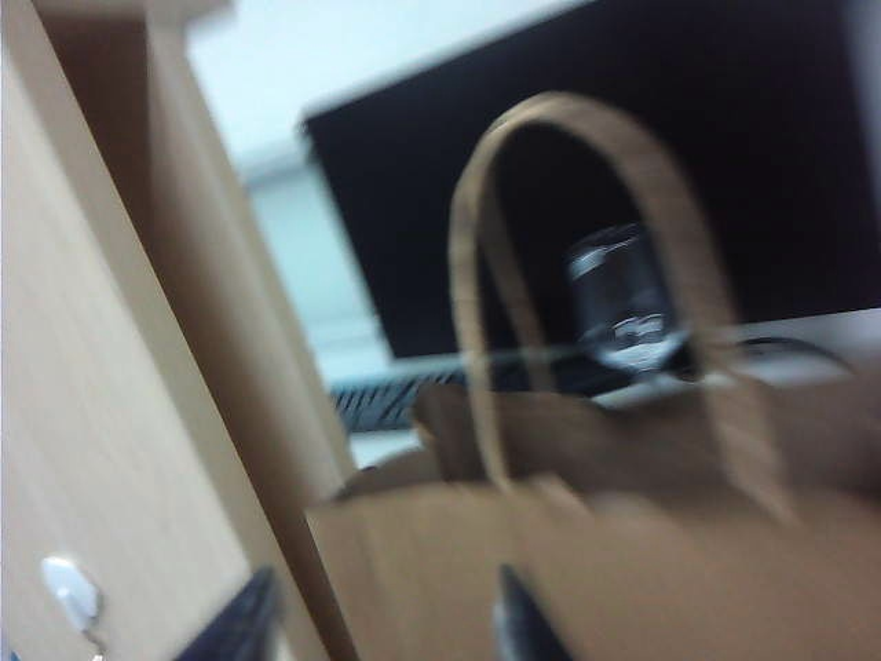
Q: lateral offset of the wooden board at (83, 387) from the end effector's fingertips. In centimetres, please. A rough figure will do. Format: JSON Positive means right. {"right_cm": -12}
The small white hook, left of the hand or right of it? Format: JSON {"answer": "left"}
How far does the arm still need to advance before the fingertips are even with the paper bag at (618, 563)? In centimetres, please. A rough figure will do. Format: JSON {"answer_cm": 6}
teleop check: sideways distance from claw to the paper bag? In centimetres, please. A rough figure will do. Format: JSON Count right as positive. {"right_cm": 6}
How much more forward travel do the fingers need to be level with the small white hook? In centimetres, please. A rough figure will do. Format: JSON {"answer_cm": 11}
Based on the wrist camera, what up or down move of the end effector aligns it with the small white hook? In centimetres, please. A rough figure will do. Format: JSON Positive means down. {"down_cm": 16}
